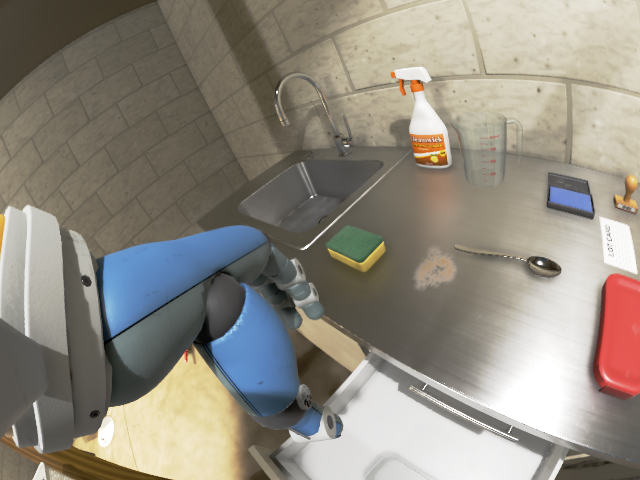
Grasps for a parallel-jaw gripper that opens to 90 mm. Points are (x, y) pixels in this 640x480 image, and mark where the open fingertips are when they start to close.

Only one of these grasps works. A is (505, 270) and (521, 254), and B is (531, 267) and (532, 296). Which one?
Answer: A

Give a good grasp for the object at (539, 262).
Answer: [[518, 275], [519, 253]]

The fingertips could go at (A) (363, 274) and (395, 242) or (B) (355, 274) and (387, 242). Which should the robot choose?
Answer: B

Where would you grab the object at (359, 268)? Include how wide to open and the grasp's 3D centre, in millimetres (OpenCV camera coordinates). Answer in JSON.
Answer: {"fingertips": [[344, 268], [386, 243]], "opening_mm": 90, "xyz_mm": [82, 29, 435]}

